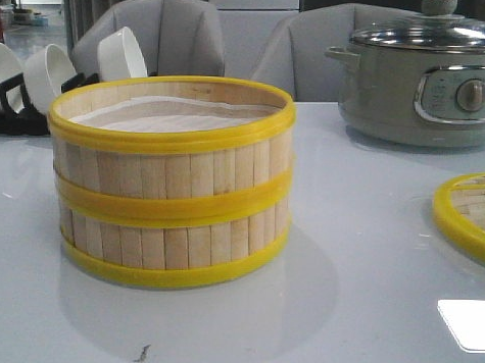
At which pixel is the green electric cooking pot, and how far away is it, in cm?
(421, 97), 64.2 cm
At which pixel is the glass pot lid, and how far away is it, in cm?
(439, 24), 69.8 cm
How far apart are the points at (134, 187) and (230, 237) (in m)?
0.086
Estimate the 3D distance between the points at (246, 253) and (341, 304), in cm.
8.4
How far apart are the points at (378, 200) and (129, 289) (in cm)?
30.5
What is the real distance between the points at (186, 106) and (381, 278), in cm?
27.8
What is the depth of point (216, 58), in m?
1.419
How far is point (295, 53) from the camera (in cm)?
108.3
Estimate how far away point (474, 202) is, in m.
0.484
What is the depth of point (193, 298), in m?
0.397
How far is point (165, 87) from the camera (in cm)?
55.3
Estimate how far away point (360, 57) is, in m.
0.700
